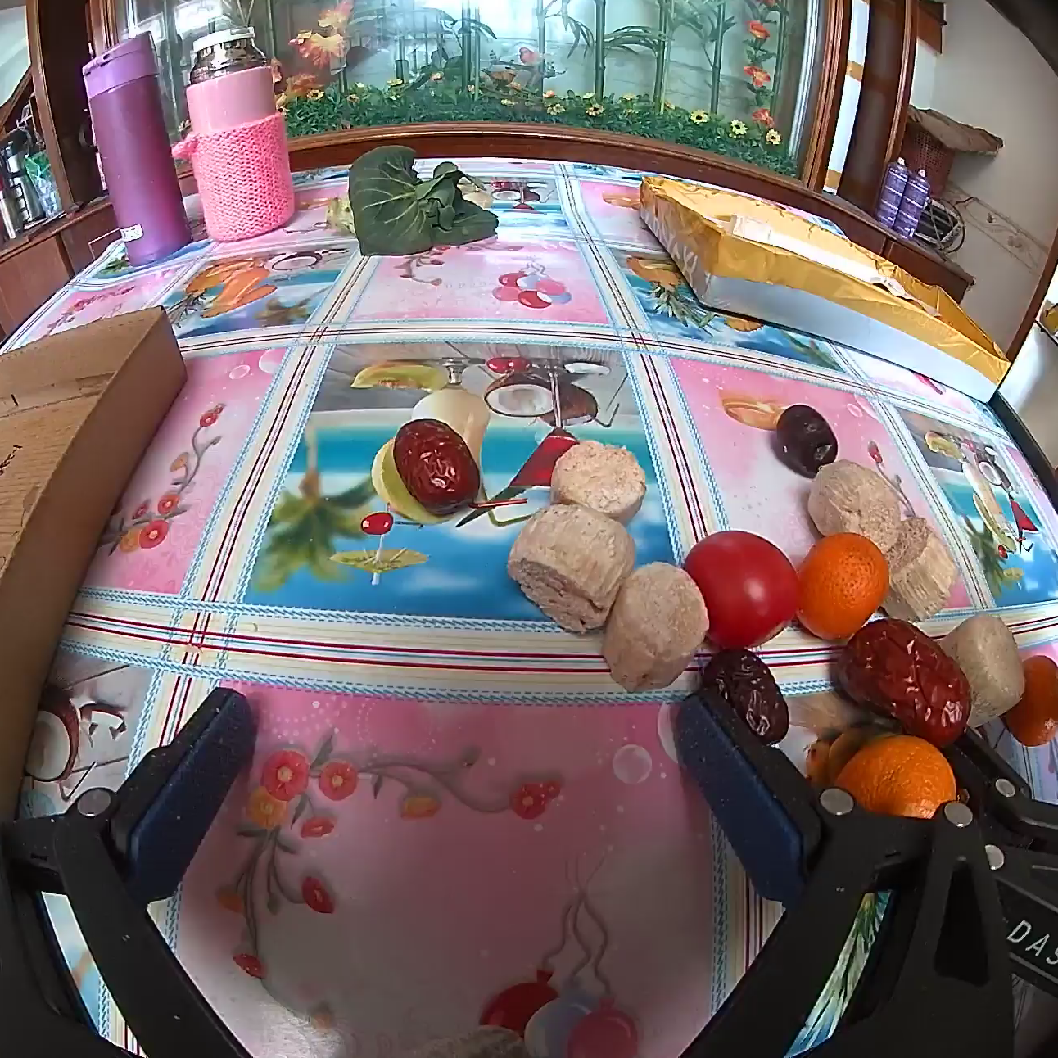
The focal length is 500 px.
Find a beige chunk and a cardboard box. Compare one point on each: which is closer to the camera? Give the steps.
Beige chunk: at (571, 560), depth ~ 10.9 cm
Cardboard box: at (74, 383), depth ~ 18.8 cm
Compare the depths: 10.9 < 18.8
Closer to the camera: beige chunk
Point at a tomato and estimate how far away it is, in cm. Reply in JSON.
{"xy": [748, 586], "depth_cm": 10.6}
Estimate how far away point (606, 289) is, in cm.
24.1
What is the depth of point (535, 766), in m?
0.105
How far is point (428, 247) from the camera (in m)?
0.275
